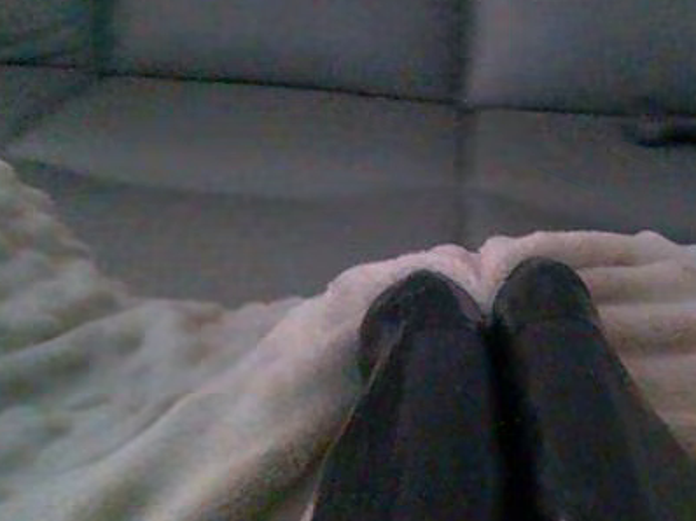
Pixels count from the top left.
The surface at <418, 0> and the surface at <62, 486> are 946 millimetres apart.
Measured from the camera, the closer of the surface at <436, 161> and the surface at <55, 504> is the surface at <55, 504>.
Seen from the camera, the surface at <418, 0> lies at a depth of 956 millimetres.
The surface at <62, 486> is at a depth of 103 millimetres.
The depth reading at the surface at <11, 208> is 183 millimetres.
